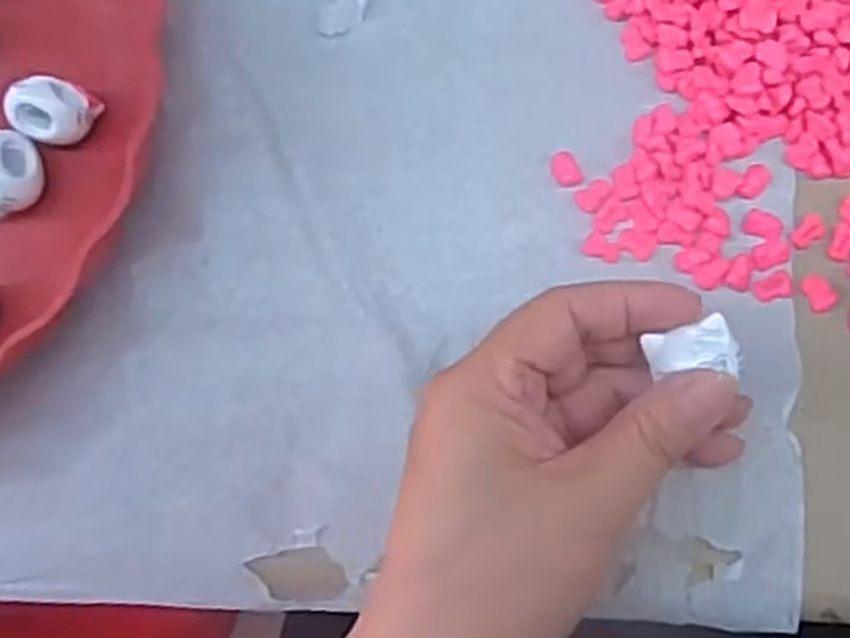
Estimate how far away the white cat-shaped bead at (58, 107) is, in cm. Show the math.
Edge pixels: (8, 88), (89, 134)
Real span ≈ 3.0 cm
Span in pixels = √((89 - 8)² + (134 - 88)²) = 93 px
Focal length ≈ 1010 px
Distance from the camera = focal length · real span / span in pixels = 1010 · 3.0 / 93 = 32.6 cm
